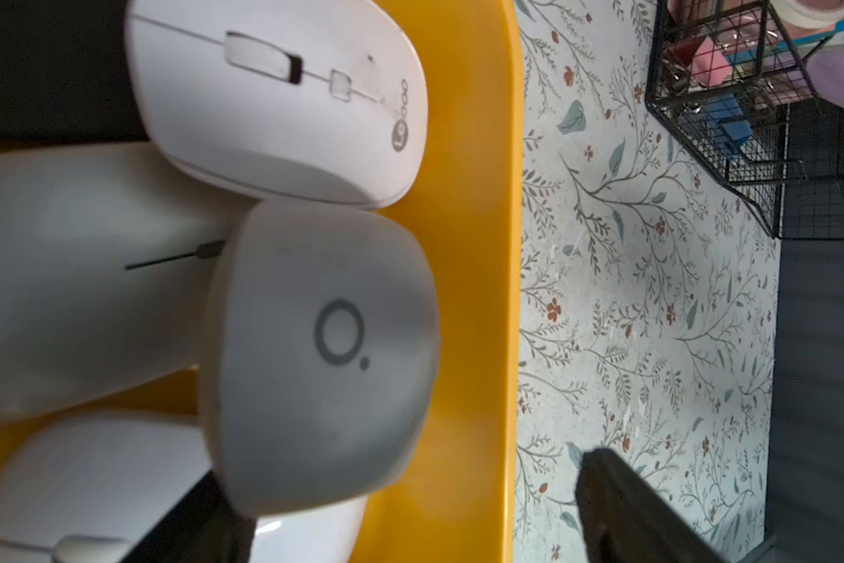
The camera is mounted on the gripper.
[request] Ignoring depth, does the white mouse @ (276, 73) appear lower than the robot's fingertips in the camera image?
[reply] no
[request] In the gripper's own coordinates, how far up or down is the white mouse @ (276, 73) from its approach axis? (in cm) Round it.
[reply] up: 7 cm
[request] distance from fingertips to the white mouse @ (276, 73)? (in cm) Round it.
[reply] roughly 9 cm
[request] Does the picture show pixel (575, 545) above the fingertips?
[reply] no
